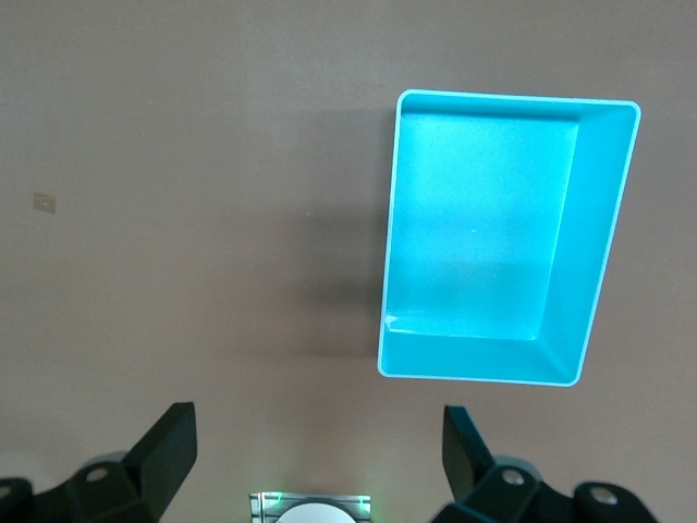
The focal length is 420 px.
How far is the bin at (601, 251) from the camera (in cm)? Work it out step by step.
Actual size: about 25.2 cm
Edge pixels: (388, 230), (609, 246)
Apparent size = sqrt((609 - 388)^2 + (246 - 230)^2) = 222 px
Depth = focal length * actual size / apparent size = 420 * 25.2 / 222 = 47.7 cm
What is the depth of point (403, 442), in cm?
64.2
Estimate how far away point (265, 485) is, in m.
0.673
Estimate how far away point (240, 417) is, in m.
0.638
